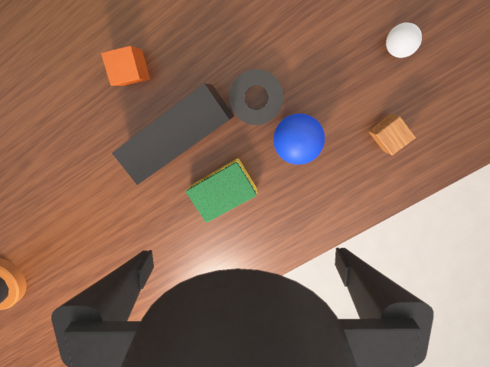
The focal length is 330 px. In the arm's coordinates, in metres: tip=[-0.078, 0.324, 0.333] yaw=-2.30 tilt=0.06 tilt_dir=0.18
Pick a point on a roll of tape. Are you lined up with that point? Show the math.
Roll of tape: pixel (241, 91)
Where the gripper would land: (257, 150)
Error right in the picture ≈ -0.019 m
Error up in the picture ≈ 0.083 m
Picture right, in the arm's axes = (cos(yaw), sin(yaw)) = (cos(-2.30), sin(-2.30)) = (-0.666, -0.746)
Picture up, in the arm's axes = (-sin(yaw), cos(yaw)) = (0.746, -0.666)
Move = error right * picture right + error up * picture up = -0.019 * (-0.666, -0.746) + 0.083 * (0.746, -0.666) = (0.075, -0.041) m
Target = tip + move = (-0.078, 0.324) + (0.075, -0.041) = (-0.003, 0.283) m
Distance to move = sqrt(0.075^2 + (-0.041)^2) = 0.085 m
Lined up (within 0.02 m)? 0.085 >= 0.02, so no
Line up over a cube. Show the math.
Cube: pixel (125, 66)
Where the gripper would land: (257, 150)
Error right in the picture ≈ -0.164 m
Error up in the picture ≈ 0.118 m
Picture right, in the arm's axes = (cos(yaw), sin(yaw)) = (cos(-2.30), sin(-2.30)) = (-0.666, -0.746)
Picture up, in the arm's axes = (-sin(yaw), cos(yaw)) = (0.746, -0.666)
Move = error right * picture right + error up * picture up = -0.164 * (-0.666, -0.746) + 0.118 * (0.746, -0.666) = (0.197, 0.044) m
Target = tip + move = (-0.078, 0.324) + (0.197, 0.044) = (0.119, 0.368) m
Distance to move = sqrt(0.197^2 + 0.044^2) = 0.202 m
Lined up to begin with (within 0.02 m)? 0.202 >= 0.02, so no
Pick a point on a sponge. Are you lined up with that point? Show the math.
Sponge: pixel (222, 190)
Where the gripper would land: (257, 150)
Error right in the picture ≈ -0.050 m
Error up in the picture ≈ -0.051 m
Picture right, in the arm's axes = (cos(yaw), sin(yaw)) = (cos(-2.30), sin(-2.30)) = (-0.666, -0.746)
Picture up, in the arm's axes = (-sin(yaw), cos(yaw)) = (0.746, -0.666)
Move = error right * picture right + error up * picture up = -0.050 * (-0.666, -0.746) + (-0.051) * (0.746, -0.666) = (-0.005, 0.071) m
Target = tip + move = (-0.078, 0.324) + (-0.005, 0.071) = (-0.083, 0.395) m
Distance to move = sqrt((-0.005)^2 + 0.071^2) = 0.071 m
Lined up (within 0.02 m)? 0.071 >= 0.02, so no
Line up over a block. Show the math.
Block: pixel (173, 133)
Where the gripper would land: (257, 150)
Error right in the picture ≈ -0.104 m
Error up in the picture ≈ 0.035 m
Picture right, in the arm's axes = (cos(yaw), sin(yaw)) = (cos(-2.30), sin(-2.30)) = (-0.666, -0.746)
Picture up, in the arm's axes = (-sin(yaw), cos(yaw)) = (0.746, -0.666)
Move = error right * picture right + error up * picture up = -0.104 * (-0.666, -0.746) + 0.035 * (0.746, -0.666) = (0.095, 0.054) m
Target = tip + move = (-0.078, 0.324) + (0.095, 0.054) = (0.017, 0.378) m
Distance to move = sqrt(0.095^2 + 0.054^2) = 0.109 m
Lined up to begin with (within 0.02 m)? 0.109 >= 0.02, so no
